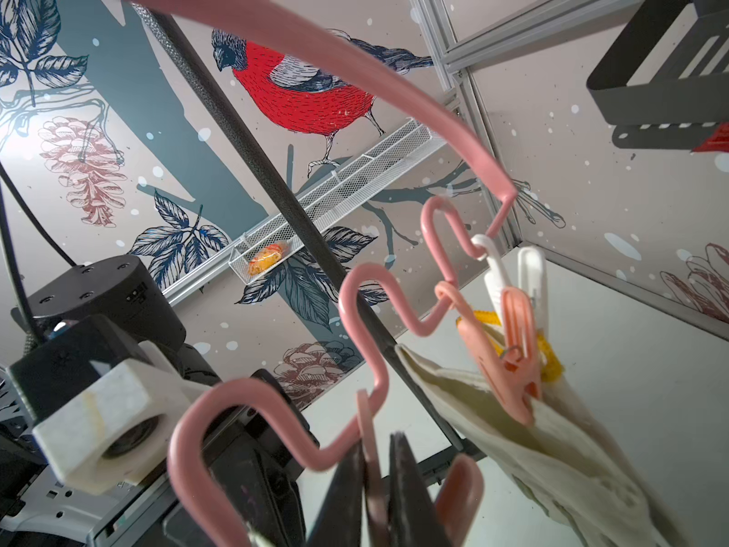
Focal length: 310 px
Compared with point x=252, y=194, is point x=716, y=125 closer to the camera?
Yes.
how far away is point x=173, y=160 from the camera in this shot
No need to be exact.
22 inches.
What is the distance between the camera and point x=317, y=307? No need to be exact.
29 inches.
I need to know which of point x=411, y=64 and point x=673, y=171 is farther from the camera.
Point x=411, y=64.
